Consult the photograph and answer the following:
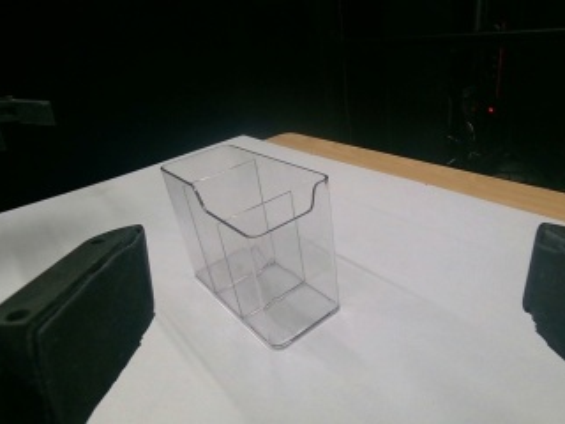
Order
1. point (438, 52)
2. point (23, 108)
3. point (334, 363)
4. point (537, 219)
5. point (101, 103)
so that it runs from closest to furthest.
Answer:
point (334, 363) → point (537, 219) → point (23, 108) → point (101, 103) → point (438, 52)

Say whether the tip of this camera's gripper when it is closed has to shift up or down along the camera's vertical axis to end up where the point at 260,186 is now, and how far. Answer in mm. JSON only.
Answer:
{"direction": "up", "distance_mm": 28}

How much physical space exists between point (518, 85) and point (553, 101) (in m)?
0.307

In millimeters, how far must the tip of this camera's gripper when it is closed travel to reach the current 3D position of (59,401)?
74

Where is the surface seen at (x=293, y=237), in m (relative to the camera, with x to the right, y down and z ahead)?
(0.007, 0.015, 0.220)

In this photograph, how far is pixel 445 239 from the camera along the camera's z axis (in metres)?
0.328

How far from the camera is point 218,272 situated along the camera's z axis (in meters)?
0.274

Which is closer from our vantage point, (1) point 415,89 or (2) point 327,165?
(2) point 327,165

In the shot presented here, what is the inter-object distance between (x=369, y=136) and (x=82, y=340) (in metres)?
1.694

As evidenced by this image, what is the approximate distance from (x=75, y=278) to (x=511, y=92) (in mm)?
2209

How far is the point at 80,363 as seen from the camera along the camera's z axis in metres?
0.065

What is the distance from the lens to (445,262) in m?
0.300

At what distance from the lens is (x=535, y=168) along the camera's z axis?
1.761 m

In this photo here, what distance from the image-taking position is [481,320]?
0.794 ft

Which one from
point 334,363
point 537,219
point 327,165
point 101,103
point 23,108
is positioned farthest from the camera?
point 101,103

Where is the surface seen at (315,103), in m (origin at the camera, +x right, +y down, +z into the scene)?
(0.139, -0.455, 1.603)

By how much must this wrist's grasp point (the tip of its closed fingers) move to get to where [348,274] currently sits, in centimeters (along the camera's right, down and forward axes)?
(3.9, 4.2, 19.3)

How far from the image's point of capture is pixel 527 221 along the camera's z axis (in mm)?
335

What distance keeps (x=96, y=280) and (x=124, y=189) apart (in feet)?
1.720

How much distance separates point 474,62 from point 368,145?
0.672 metres

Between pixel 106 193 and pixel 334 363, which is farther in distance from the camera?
pixel 106 193

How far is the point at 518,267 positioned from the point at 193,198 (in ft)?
0.804

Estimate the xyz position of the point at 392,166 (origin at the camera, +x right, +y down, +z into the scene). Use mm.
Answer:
(157, -64, 538)

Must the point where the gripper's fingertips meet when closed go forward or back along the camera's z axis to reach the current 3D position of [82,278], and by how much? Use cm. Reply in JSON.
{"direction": "back", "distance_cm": 4.4}

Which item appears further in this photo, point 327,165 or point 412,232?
point 327,165

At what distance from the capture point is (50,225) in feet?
1.574

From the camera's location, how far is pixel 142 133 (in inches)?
46.74
